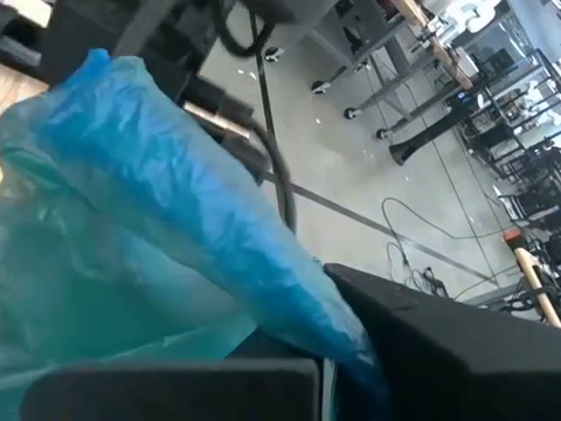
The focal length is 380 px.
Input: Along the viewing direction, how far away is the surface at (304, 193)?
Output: 2514 millimetres.
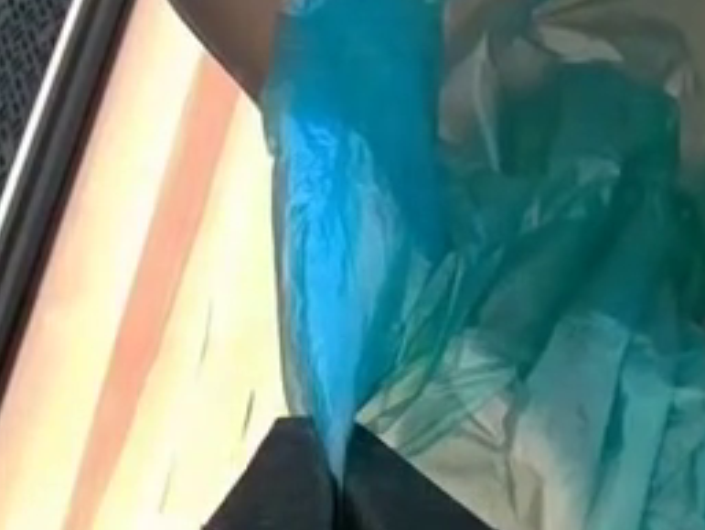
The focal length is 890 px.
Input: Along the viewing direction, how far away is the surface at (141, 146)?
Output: 461 millimetres.
